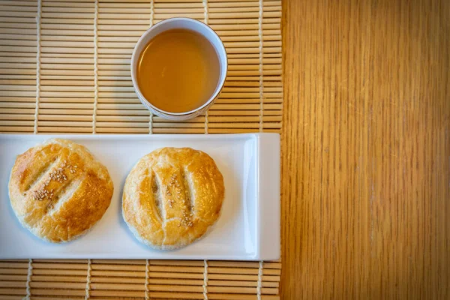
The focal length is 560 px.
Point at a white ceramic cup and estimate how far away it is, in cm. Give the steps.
Pixel: (179, 25)
Edge pixels: (173, 120), (185, 18)
Size in pixels = sqrt((185 - 173)**2 + (120 - 18)**2) = 103 px
Actual size ~ 7.0 cm
Distance = focal length * actual size / size in pixels = 560 * 7.0 / 103 = 38.1 cm
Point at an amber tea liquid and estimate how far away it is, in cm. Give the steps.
Pixel: (178, 70)
Edge pixels: (151, 103), (205, 38)
Size in pixels = sqrt((205 - 151)**2 + (103 - 38)**2) = 85 px
Actual size ~ 5.8 cm
Distance = focal length * actual size / size in pixels = 560 * 5.8 / 85 = 38.2 cm
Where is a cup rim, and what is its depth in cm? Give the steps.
Pixel: (220, 82)
Edge pixels: (141, 100), (216, 33)
Size in pixels = sqrt((216 - 141)**2 + (100 - 33)**2) = 101 px
Actual size ~ 6.8 cm
Distance = focal length * actual size / size in pixels = 560 * 6.8 / 101 = 37.7 cm
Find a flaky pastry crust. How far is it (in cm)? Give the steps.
Pixel: (172, 197)
Edge pixels: (135, 235), (211, 157)
Size in pixels = sqrt((211 - 135)**2 + (235 - 157)**2) = 109 px
Actual size ~ 7.6 cm
Distance = focal length * actual size / size in pixels = 560 * 7.6 / 109 = 39.0 cm
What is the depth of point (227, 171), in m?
0.41
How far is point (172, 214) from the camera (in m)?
0.39
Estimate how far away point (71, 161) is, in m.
0.39
